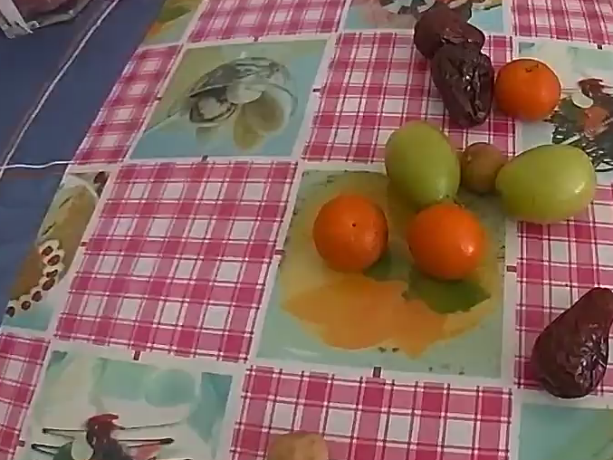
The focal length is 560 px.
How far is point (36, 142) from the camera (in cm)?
35.6
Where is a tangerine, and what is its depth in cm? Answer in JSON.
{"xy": [350, 226], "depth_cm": 25.5}
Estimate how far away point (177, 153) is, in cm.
32.7
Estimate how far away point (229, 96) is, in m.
0.346
